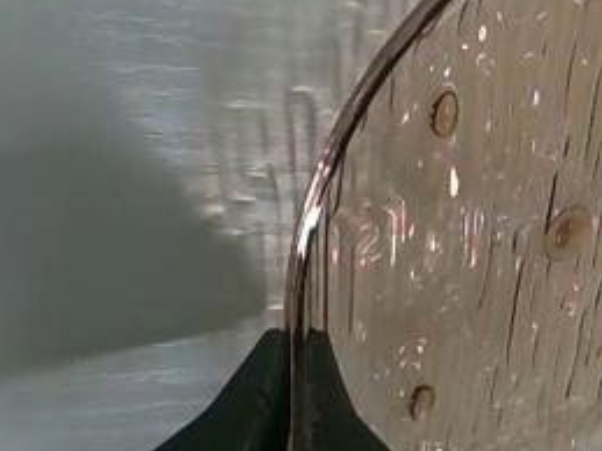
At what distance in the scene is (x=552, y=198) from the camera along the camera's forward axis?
0.576 ft

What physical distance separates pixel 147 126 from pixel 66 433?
54 mm

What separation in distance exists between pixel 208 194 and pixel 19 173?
0.095ft

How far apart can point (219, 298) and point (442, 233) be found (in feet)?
0.141

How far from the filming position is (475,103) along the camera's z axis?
0.156 m

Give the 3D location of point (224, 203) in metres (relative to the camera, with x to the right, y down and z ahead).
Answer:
(-0.012, -0.003, 0.146)

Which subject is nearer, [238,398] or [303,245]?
[238,398]

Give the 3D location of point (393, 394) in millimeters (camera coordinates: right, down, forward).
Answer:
(18, 33, 178)

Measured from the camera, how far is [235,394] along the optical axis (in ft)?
0.364

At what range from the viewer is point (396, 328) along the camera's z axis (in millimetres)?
171

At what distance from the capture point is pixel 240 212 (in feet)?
0.484

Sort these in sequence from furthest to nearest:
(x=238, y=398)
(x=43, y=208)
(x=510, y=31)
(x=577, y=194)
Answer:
(x=577, y=194) → (x=510, y=31) → (x=43, y=208) → (x=238, y=398)

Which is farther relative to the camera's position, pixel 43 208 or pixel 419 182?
pixel 419 182

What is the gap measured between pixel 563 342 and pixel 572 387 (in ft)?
0.048

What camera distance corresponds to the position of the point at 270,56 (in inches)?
5.44

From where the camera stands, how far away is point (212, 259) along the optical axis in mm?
149

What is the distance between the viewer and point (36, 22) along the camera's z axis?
4.74 inches

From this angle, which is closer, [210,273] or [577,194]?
[210,273]

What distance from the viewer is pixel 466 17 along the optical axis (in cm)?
14.8

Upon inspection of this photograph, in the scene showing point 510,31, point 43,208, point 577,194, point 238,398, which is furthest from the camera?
point 577,194

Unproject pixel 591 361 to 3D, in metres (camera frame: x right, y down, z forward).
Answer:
(0.066, 0.031, 0.204)
